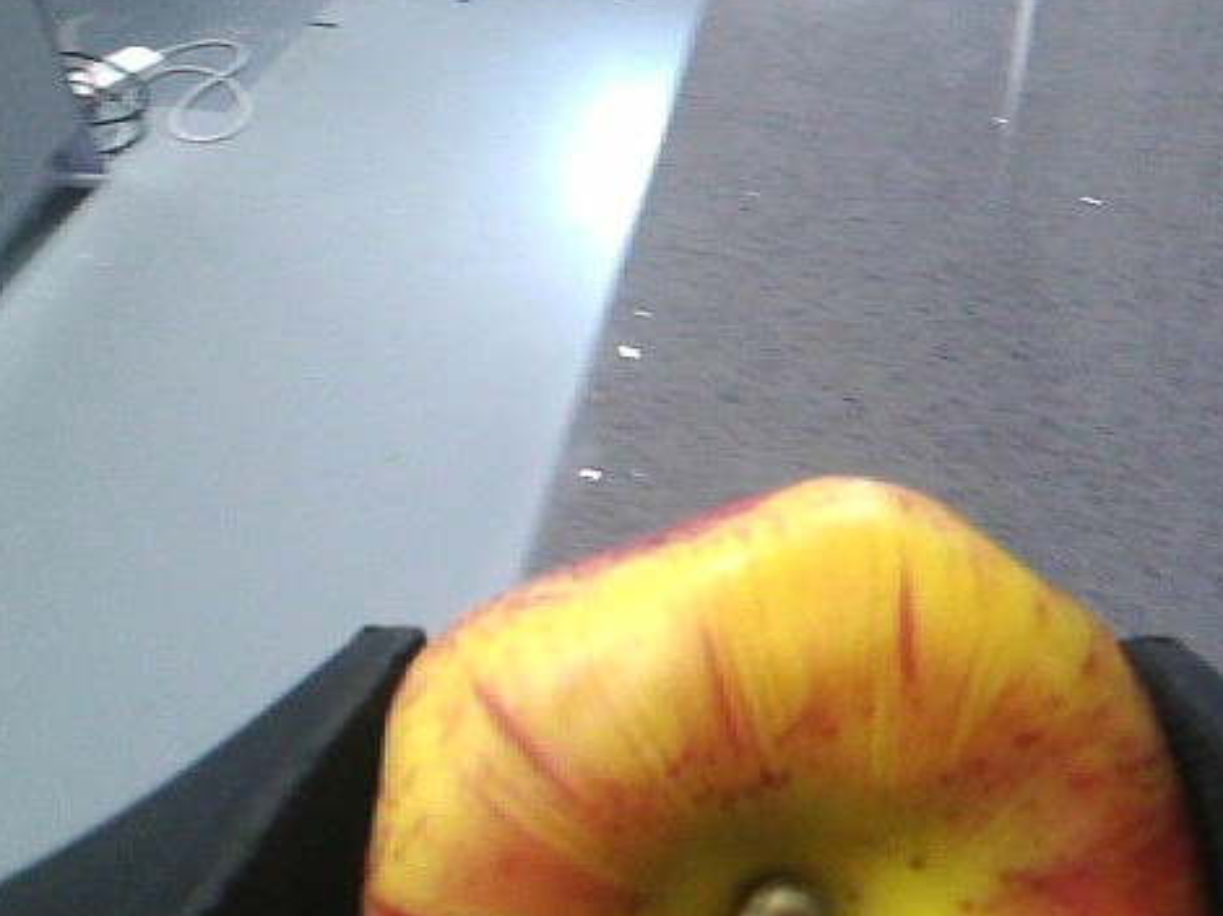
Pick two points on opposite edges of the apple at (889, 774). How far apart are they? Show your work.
True size ≈ 6.0 cm
Opposite edges: (383, 774), (1174, 774)
Size in pixels = 1174 − 383 = 791 px
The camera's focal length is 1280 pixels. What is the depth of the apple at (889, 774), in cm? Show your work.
Depth = focal length × true size ÷ size in pixels = 1280 × 6.0 ÷ 791 = 9.7 cm
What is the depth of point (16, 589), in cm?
157.7
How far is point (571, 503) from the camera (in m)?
0.578
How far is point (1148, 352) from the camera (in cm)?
66.7
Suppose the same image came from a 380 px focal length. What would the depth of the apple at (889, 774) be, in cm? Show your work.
Depth = focal length × true size ÷ size in pixels = 380 × 6.0 ÷ 791 = 2.9 cm
